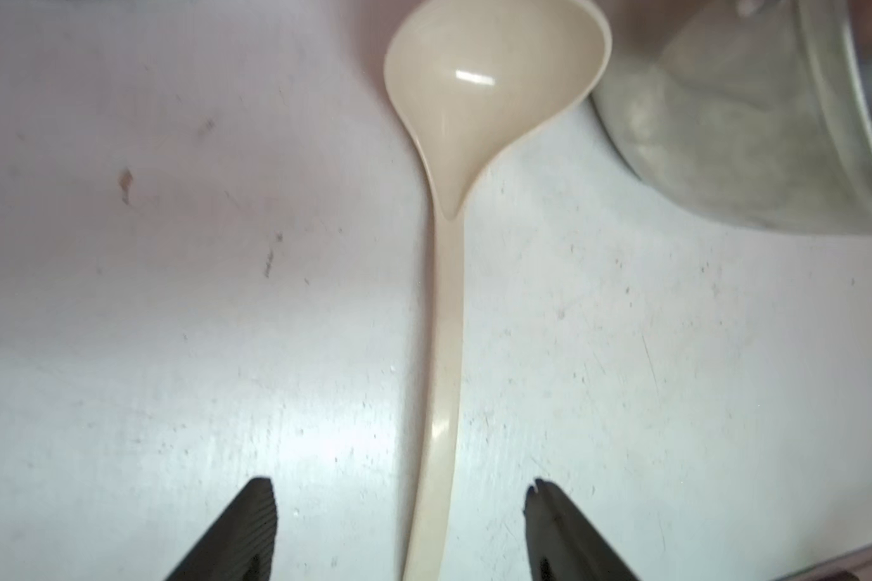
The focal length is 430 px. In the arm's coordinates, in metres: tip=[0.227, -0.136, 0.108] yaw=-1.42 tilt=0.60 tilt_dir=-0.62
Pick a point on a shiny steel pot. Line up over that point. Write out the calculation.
Shiny steel pot: at (803, 88)
Going straight down, the gripper lands at: (306, 377)
Error right in the image ≈ 0.156 m
Error up in the image ≈ 0.106 m
Image right, in the arm's axes = (cos(yaw), sin(yaw)) = (cos(-1.42), sin(-1.42)) = (0.150, -0.989)
Image up, in the arm's axes = (-sin(yaw), cos(yaw)) = (0.989, 0.150)
Move = error right * image right + error up * image up = 0.156 * (0.150, -0.989) + 0.106 * (0.989, 0.150) = (0.128, -0.138) m
Target = tip + move = (0.227, -0.136) + (0.128, -0.138) = (0.355, -0.274) m
Distance to move = sqrt(0.128^2 + (-0.138)^2) = 0.188 m
Already lined up (within 0.02 m)? 0.188 >= 0.02, so no
